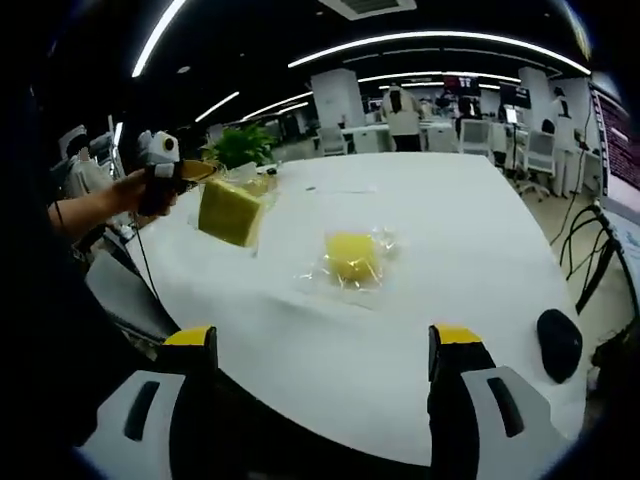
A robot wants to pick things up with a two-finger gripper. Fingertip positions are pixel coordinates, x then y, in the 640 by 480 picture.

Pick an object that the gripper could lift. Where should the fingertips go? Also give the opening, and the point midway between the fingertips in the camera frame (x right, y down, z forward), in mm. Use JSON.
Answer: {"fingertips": [[326, 263], [380, 254]], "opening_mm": 90, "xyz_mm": [50, 37, 340]}

